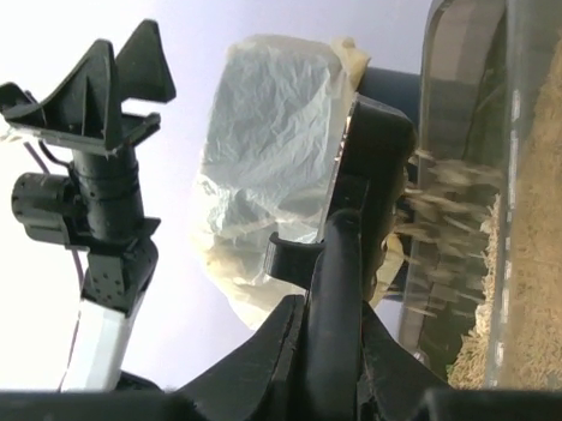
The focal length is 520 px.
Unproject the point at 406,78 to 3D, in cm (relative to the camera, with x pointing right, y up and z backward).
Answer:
(10.8, 11.2, -44.1)

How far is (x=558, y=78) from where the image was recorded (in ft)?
0.50

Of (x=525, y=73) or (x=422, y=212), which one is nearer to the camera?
(x=525, y=73)

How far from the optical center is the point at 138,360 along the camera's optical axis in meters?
1.05

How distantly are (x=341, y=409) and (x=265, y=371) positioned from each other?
0.02 meters

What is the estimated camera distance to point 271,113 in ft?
1.33

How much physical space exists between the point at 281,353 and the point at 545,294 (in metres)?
0.11

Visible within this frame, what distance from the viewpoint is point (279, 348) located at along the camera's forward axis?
0.10m

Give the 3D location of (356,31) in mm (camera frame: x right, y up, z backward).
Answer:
(124, 289, -850)

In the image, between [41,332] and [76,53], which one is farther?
[41,332]

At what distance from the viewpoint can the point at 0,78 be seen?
0.94 m

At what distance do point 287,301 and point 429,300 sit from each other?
0.30m

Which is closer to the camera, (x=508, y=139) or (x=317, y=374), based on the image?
(x=317, y=374)

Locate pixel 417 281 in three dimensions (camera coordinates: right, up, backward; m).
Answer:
(0.107, -0.056, -0.397)

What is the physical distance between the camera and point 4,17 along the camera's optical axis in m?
0.91

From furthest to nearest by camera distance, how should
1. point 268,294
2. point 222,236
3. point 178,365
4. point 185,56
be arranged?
point 178,365, point 185,56, point 268,294, point 222,236

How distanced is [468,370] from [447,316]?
0.04m

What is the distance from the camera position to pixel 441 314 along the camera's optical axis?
0.41m

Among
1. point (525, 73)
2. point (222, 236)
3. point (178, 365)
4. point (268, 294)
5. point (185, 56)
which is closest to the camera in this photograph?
point (525, 73)

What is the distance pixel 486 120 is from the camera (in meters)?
0.36

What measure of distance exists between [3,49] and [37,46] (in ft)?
0.20

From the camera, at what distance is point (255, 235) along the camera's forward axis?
0.41 metres

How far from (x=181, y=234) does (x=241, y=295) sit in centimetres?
53.1
